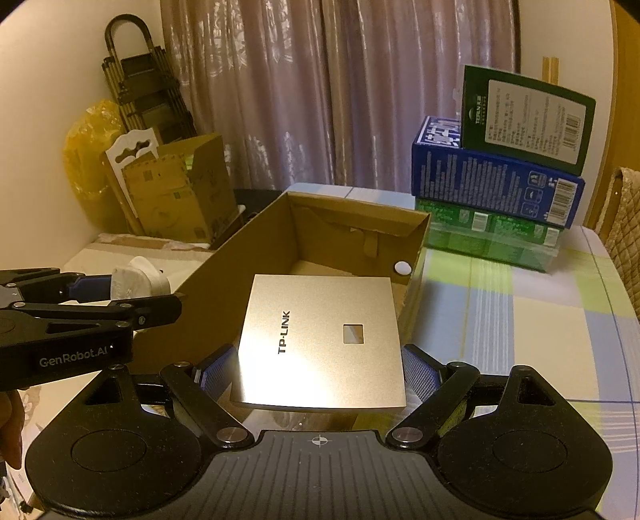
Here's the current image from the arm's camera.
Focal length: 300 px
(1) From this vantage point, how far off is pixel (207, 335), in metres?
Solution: Around 0.339 m.
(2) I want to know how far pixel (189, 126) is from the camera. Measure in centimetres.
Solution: Maybe 158.4 cm.
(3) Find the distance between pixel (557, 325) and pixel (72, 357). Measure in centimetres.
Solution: It's about 51.9 cm.
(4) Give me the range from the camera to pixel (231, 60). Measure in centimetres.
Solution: That's 124.2 cm.
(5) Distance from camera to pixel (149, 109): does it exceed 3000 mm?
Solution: no
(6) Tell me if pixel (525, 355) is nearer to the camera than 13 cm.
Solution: no
